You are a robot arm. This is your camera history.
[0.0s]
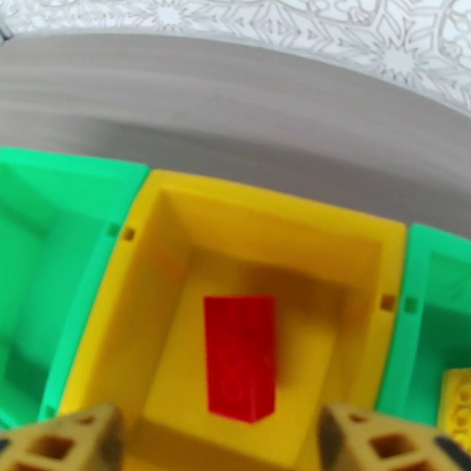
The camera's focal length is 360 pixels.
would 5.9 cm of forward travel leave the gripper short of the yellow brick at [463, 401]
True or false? False.
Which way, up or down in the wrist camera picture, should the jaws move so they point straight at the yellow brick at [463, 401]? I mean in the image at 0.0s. Down.
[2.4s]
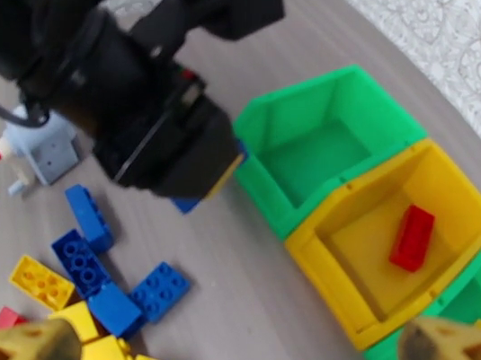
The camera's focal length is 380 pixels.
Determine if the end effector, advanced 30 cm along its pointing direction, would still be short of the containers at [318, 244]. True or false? False.
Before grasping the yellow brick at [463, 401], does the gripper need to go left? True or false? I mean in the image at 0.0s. False.
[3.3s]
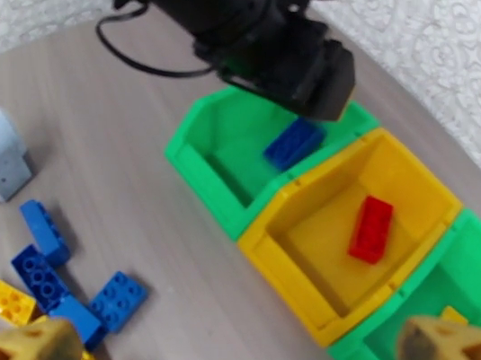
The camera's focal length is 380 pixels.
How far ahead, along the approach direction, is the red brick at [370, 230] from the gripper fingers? 22.4 cm.
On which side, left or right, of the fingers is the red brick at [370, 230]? Right.
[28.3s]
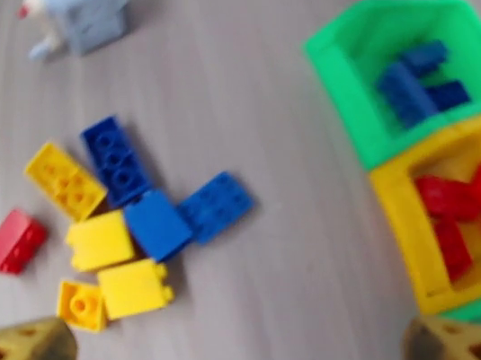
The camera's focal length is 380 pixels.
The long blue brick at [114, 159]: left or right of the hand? Left.
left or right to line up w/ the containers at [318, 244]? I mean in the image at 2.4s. Right.
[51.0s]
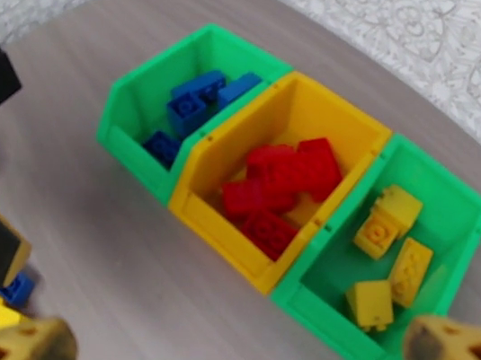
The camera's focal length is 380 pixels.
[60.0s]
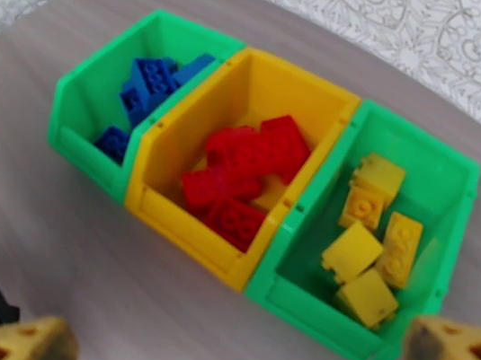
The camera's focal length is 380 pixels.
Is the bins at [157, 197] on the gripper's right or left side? Left.
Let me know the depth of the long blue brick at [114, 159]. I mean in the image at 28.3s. 26.3 cm.
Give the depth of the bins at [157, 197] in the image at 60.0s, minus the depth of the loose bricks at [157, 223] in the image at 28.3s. 4.8 cm.
